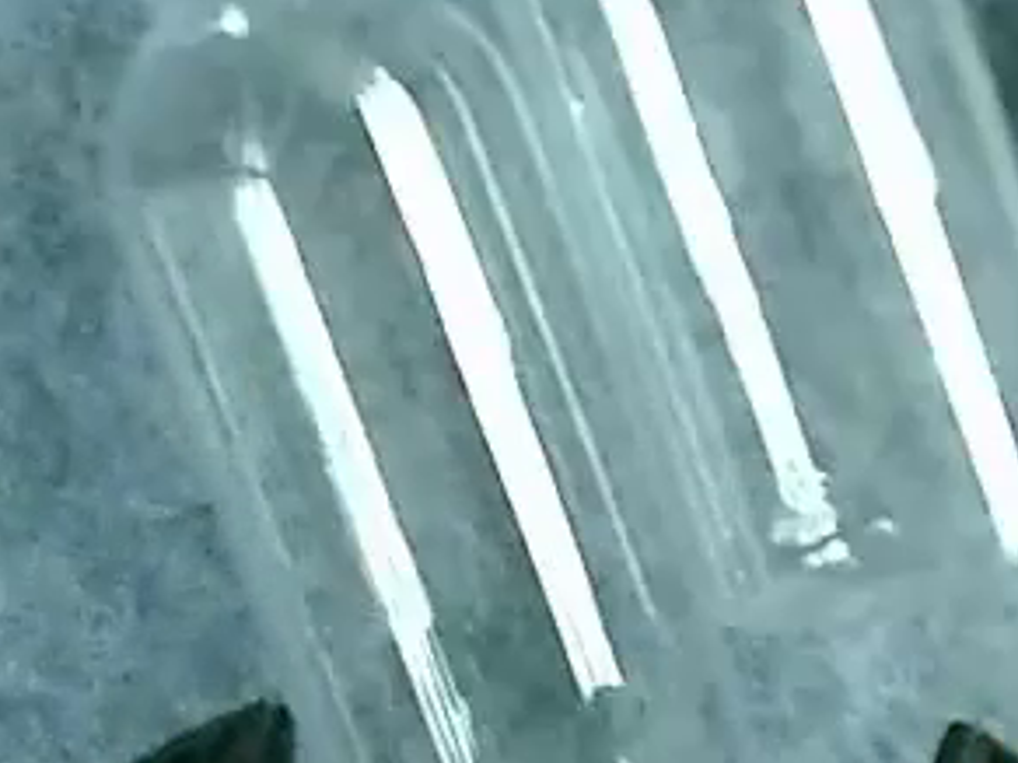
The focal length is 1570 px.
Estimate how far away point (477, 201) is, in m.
0.171
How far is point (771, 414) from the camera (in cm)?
17.3
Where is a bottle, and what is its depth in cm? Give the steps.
Pixel: (495, 659)
Edge pixels: (219, 482), (600, 353)
Size in the image = √((600 - 219)² + (482 - 353)²) = 402 px
Real size ≈ 4.4 cm
Depth = focal length · real size / size in the image = 1570 · 4.4 / 402 = 17.2 cm
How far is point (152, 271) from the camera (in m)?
0.169
